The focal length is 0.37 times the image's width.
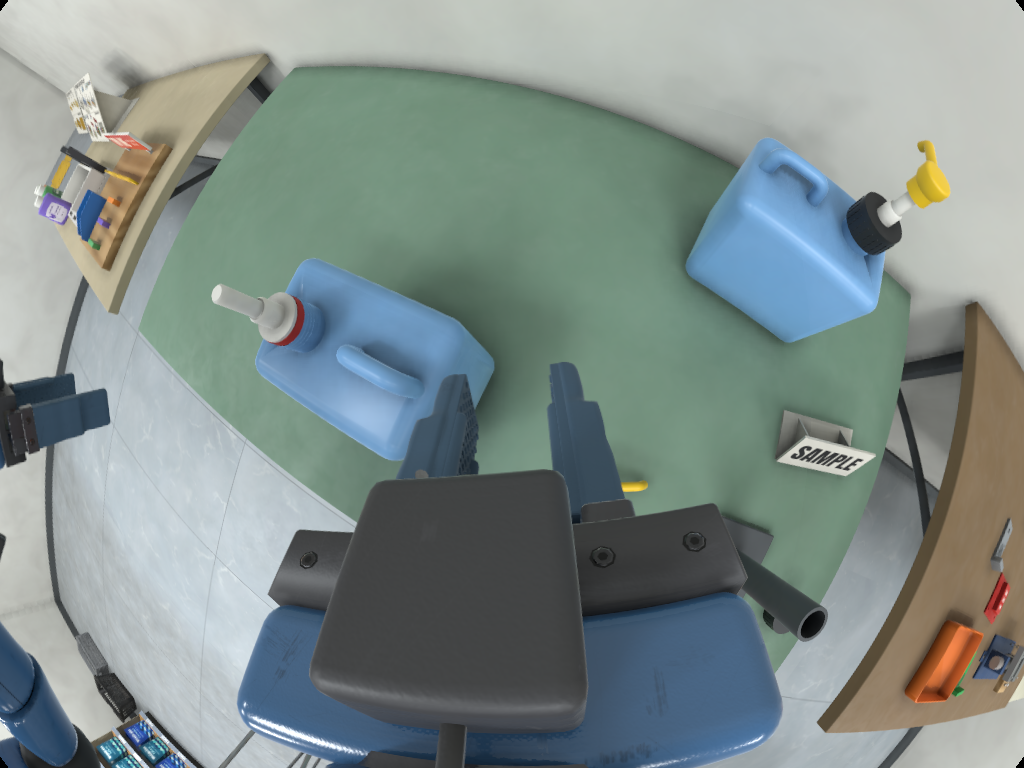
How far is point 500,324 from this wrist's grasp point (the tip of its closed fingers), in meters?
0.280

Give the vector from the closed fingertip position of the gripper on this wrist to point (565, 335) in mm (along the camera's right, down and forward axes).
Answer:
(59, -59, 262)

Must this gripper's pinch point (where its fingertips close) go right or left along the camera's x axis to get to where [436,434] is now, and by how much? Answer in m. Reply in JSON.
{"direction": "left", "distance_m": 0.024}

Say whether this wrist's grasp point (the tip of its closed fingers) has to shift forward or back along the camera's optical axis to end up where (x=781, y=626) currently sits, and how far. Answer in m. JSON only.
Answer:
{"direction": "forward", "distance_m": 0.168}

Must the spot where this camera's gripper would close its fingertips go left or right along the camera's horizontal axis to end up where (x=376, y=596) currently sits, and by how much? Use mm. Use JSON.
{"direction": "left", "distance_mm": 16}

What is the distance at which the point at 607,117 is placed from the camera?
0.444 m

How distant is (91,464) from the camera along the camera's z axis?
1.417 m

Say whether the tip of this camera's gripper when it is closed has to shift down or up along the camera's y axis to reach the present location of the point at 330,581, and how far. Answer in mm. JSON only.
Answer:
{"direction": "down", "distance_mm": 34}

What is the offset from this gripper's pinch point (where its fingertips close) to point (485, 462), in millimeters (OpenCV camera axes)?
(-29, 81, 257)

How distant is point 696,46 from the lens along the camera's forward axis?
27.1cm

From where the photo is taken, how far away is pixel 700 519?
0.065 m

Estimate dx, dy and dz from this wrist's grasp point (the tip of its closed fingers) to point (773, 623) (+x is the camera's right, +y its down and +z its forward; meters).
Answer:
(0.324, 0.291, 0.170)

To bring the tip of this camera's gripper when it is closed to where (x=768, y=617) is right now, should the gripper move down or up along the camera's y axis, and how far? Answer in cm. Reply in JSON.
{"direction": "down", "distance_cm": 29.0}

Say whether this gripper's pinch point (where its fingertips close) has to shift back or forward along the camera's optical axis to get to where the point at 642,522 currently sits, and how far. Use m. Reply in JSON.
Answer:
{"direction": "back", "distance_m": 0.090}

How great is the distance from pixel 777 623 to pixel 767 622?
18 mm

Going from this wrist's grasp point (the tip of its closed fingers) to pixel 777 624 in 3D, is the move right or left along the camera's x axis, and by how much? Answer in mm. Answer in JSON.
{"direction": "right", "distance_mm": 331}

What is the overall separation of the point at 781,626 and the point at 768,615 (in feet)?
0.083

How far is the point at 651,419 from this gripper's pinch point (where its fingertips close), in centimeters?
28.9

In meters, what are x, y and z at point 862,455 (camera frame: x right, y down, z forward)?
(0.420, 0.086, 0.315)
